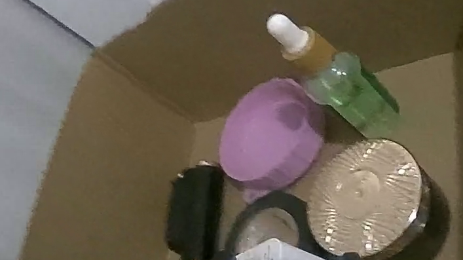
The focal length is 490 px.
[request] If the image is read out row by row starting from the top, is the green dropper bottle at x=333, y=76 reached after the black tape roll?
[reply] no
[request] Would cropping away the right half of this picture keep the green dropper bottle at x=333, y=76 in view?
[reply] no
